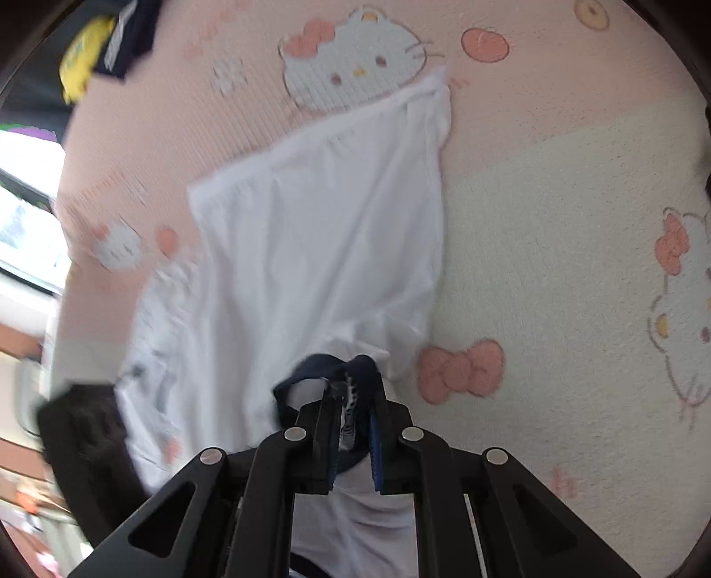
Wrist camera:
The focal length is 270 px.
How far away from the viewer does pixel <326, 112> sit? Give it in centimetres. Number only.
28
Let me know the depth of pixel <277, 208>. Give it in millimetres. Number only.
271
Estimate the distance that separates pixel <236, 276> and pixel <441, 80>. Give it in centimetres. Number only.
32
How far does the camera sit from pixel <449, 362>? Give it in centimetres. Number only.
15
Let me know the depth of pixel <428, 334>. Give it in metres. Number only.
0.16
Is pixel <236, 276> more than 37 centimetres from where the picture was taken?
Nope
